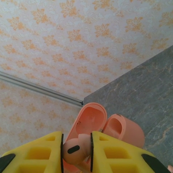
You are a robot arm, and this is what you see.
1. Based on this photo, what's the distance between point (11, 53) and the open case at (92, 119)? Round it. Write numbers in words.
Fifty-nine centimetres.
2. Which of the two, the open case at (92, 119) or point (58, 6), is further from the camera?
Point (58, 6).
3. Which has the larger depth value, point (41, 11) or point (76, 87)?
Point (76, 87).
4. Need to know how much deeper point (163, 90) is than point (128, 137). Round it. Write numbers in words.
Thirty-six centimetres.
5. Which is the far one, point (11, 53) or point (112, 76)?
Point (112, 76).
